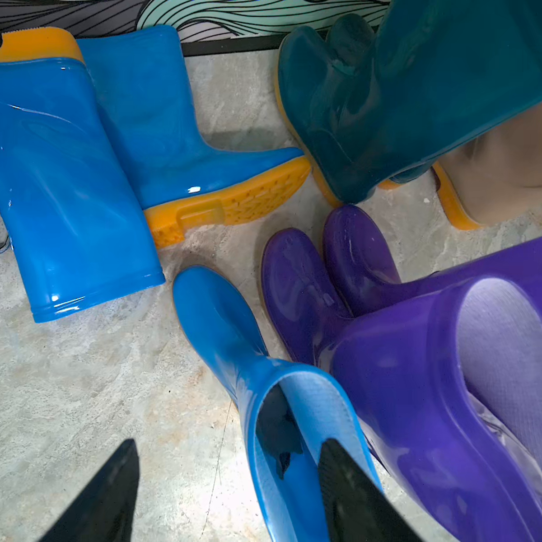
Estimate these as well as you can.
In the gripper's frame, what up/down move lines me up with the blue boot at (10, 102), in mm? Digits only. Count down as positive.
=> -97
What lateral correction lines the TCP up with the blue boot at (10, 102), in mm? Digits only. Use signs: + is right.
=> -225
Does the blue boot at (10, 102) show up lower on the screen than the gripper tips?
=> no
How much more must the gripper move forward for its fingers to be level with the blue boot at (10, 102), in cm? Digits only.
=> 29.3
